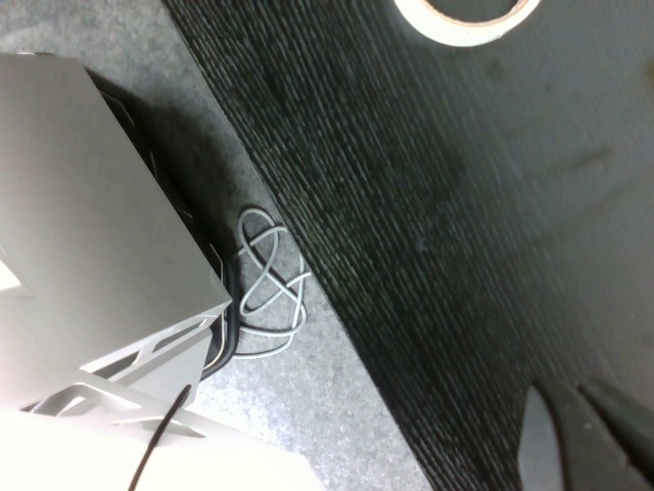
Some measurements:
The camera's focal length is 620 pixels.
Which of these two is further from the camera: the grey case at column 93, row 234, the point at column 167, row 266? point at column 167, row 266
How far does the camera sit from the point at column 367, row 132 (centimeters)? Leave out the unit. 37.9
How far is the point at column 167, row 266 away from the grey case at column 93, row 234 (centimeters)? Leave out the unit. 15.1
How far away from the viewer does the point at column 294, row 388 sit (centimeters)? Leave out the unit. 144.6
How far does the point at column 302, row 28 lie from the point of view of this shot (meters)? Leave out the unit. 0.373
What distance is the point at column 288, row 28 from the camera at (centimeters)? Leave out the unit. 37.2
